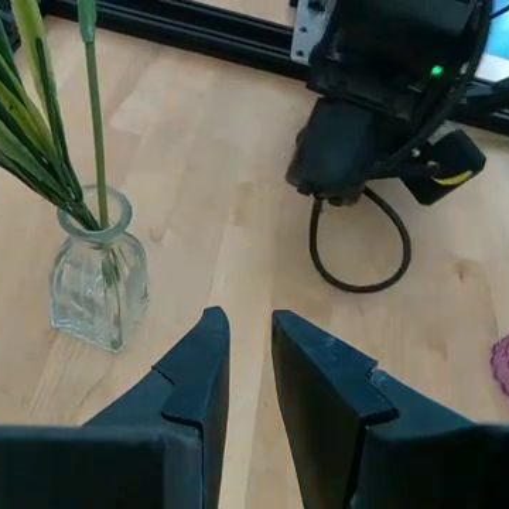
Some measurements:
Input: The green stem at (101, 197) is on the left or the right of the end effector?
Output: Relative to my fingers, the green stem at (101, 197) is on my left.
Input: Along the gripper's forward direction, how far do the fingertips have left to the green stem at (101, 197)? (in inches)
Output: The remaining forward travel before the fingers are even with the green stem at (101, 197) is 5.5 inches.
